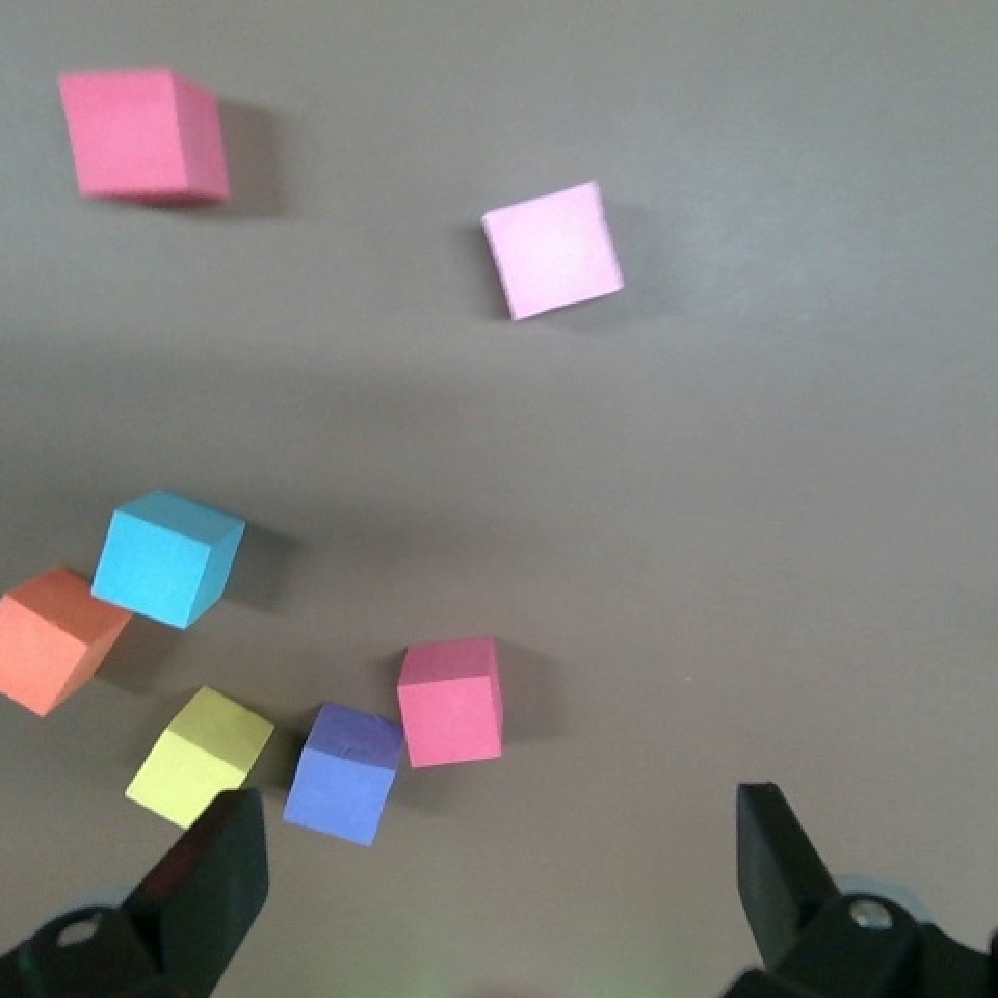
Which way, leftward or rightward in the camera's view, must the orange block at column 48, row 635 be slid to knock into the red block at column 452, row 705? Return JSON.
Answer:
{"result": "rightward"}
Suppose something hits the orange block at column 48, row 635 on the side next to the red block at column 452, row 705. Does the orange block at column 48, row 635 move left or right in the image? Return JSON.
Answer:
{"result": "left"}
